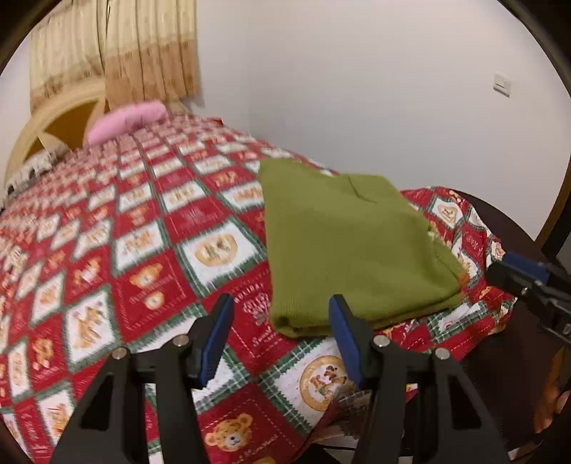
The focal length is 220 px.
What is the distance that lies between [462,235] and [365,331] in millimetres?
319

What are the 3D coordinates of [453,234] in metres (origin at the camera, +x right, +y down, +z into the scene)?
(0.275, -0.018, 0.265)

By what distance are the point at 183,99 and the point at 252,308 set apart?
1.949 metres

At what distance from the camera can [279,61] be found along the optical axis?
1.240m

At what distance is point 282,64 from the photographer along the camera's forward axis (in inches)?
48.60

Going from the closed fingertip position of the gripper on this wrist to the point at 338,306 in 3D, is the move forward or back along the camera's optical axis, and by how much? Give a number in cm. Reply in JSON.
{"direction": "back", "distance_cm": 2.8}

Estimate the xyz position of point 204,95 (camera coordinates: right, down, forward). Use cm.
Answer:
(-64.3, -131.0, 150.6)

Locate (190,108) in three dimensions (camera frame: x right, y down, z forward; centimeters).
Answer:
(-75.9, -117.4, 150.7)

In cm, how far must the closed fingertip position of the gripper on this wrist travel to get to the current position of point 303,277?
4.0

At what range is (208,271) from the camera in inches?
8.77

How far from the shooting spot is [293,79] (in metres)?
1.246

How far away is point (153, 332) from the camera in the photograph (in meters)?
0.157

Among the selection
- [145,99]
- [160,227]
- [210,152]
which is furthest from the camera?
[145,99]

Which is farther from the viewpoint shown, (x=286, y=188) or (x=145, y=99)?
(x=145, y=99)

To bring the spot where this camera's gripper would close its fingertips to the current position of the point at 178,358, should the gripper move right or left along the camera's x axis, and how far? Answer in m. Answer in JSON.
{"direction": "left", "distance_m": 0.036}

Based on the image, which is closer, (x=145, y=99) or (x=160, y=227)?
(x=160, y=227)

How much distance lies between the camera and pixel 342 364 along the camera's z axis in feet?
0.471

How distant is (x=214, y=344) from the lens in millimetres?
80

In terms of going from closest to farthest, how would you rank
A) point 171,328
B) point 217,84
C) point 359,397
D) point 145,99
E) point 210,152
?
1. point 359,397
2. point 171,328
3. point 210,152
4. point 145,99
5. point 217,84

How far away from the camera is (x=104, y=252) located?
0.829 feet

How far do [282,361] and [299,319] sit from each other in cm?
3.6

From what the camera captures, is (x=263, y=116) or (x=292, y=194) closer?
(x=292, y=194)

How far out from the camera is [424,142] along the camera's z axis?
81.3cm

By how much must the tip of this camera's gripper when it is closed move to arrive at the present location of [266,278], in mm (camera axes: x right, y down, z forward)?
(-11, -5, 67)

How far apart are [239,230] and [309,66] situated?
1.434m

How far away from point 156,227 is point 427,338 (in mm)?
363

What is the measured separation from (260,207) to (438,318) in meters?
0.276
